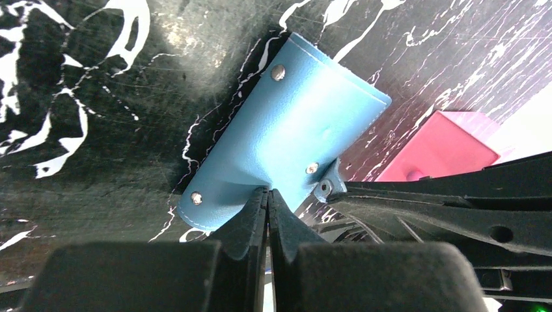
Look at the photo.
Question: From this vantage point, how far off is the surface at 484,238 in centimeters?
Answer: 13.4 cm

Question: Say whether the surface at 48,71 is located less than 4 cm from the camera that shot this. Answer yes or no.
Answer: No

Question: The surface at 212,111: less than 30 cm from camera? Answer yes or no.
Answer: Yes

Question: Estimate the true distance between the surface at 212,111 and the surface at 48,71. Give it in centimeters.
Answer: 6.0 cm

